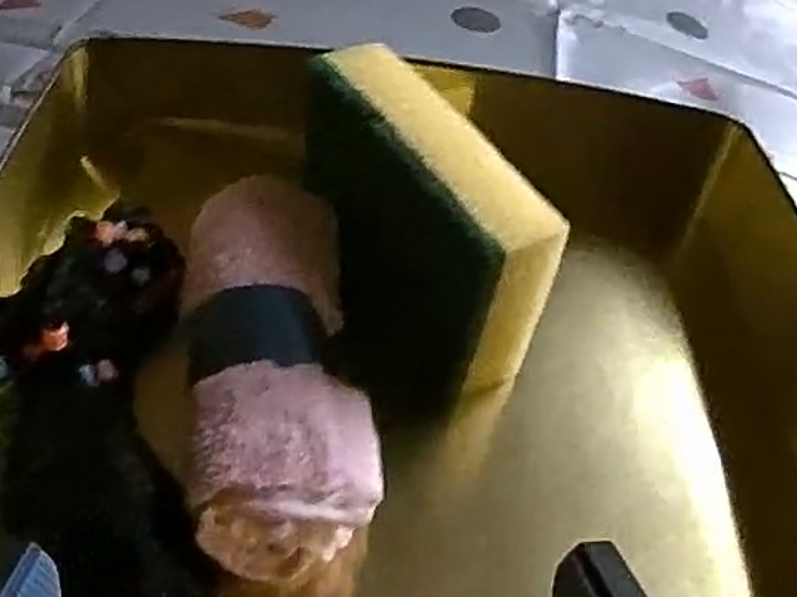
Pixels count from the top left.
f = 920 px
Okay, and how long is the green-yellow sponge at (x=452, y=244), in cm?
About 10.8 centimeters, I think.

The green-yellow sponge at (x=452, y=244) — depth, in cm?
About 25.2 centimeters from the camera.

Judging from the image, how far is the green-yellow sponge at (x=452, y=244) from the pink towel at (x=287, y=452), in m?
~0.074 meters

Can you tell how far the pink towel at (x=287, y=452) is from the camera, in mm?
228 millimeters.

